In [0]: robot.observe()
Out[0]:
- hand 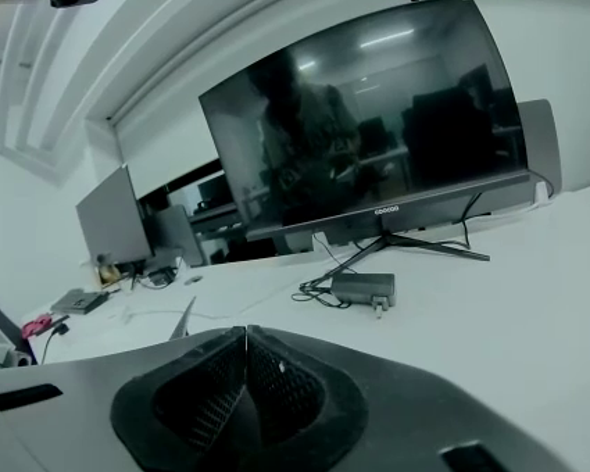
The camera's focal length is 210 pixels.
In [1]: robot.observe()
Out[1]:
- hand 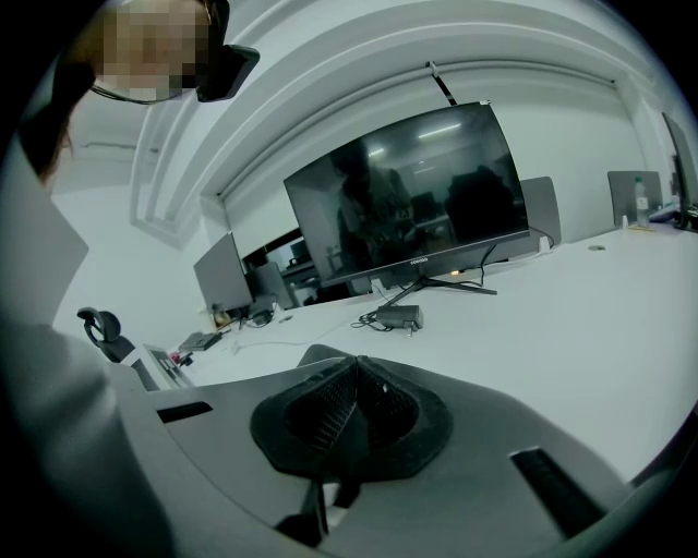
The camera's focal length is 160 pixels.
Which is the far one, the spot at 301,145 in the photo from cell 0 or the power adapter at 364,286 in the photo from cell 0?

spot at 301,145 in the photo from cell 0

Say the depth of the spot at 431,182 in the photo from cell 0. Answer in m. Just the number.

0.348

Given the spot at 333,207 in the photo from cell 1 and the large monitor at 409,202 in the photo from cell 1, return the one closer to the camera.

large monitor at 409,202 in the photo from cell 1

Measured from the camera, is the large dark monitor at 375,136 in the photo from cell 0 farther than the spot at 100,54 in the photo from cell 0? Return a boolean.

False

